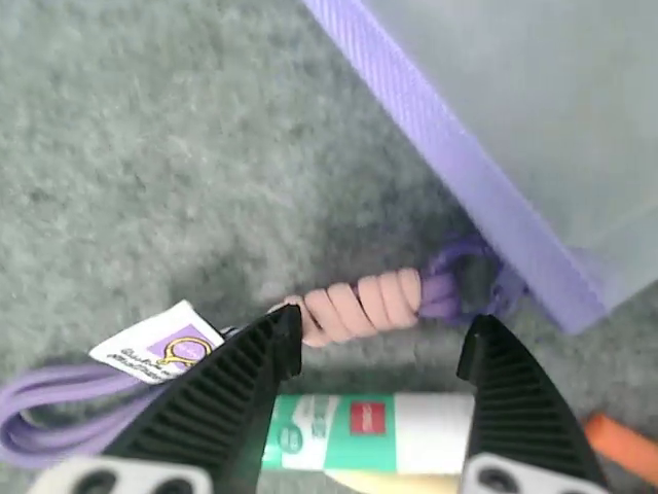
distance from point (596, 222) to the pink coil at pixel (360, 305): 0.062 m
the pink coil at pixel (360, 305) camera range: 0.123 m
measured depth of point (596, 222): 0.114 m
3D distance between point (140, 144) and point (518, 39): 0.098 m
